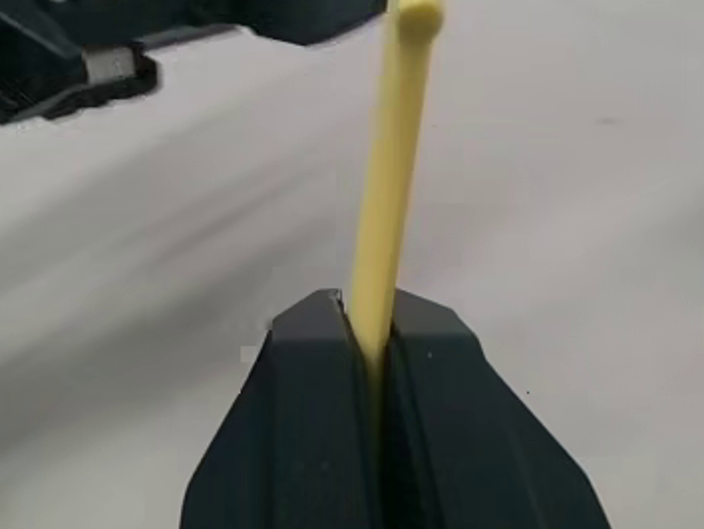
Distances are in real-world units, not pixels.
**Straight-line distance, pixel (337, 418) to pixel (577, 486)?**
About 0.8 inches apart.

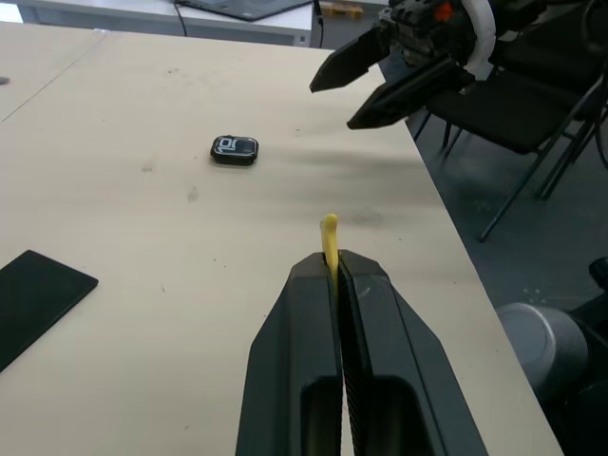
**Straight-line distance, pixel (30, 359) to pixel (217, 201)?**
About 5.9 inches apart.

